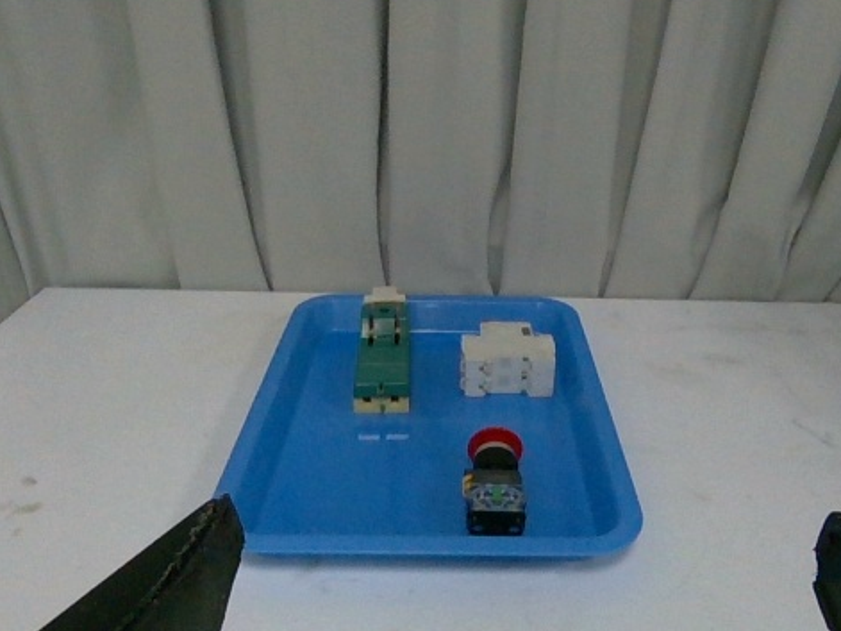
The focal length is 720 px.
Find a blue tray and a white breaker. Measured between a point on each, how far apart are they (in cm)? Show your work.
Blue tray: pixel (324, 478), depth ≈ 50.3 cm
White breaker: pixel (511, 358), depth ≈ 57.6 cm
Offset across the image ≈ 16.2 cm
Depth offset = 57.6 − 50.3 = 7.3 cm
Straight-line distance = √(offset across the image² + depth offset²) = √(16.2² + 7.3²) = 17.8 cm
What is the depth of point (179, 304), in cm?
72.9
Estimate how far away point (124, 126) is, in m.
0.64
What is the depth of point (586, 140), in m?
0.64
